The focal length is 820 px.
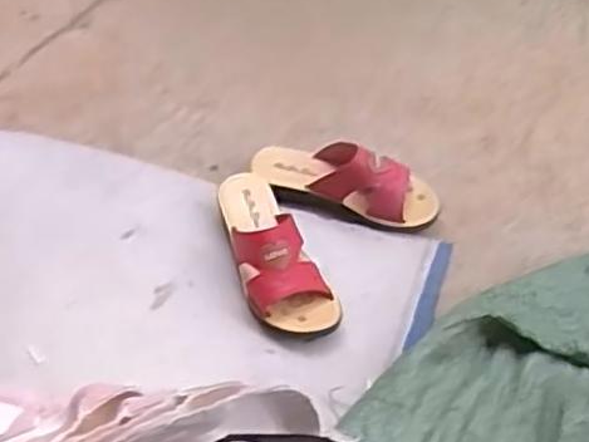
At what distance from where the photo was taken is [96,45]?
1.19m

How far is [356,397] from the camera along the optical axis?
82.0 centimetres

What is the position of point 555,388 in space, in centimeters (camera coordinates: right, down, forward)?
(26.8, 17.2, 83.5)

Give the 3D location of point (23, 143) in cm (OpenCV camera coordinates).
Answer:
(-35.2, -10.0, 106.2)

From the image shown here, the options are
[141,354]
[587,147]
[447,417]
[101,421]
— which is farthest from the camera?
[587,147]

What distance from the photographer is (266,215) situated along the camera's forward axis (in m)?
0.94

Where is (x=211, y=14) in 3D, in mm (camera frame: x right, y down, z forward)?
(-126, -314, 1247)

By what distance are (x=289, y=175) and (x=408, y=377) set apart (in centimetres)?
30.6

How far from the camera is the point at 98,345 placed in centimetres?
88.0

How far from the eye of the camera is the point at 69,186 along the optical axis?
3.281ft

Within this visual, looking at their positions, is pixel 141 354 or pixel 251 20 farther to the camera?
pixel 251 20

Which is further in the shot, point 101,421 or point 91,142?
point 91,142

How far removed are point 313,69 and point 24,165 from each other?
1.372 feet

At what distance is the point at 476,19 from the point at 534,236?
0.42 meters

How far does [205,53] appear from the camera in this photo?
3.877ft

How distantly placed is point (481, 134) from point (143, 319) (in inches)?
19.71

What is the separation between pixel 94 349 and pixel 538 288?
0.48m

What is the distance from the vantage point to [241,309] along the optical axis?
89.0 cm

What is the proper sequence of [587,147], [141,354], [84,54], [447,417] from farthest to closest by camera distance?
[84,54] > [587,147] > [141,354] > [447,417]

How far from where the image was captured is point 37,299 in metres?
0.91

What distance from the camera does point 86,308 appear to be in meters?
0.90

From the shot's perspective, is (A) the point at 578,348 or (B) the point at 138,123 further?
(B) the point at 138,123

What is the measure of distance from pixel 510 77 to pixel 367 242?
1.172 feet
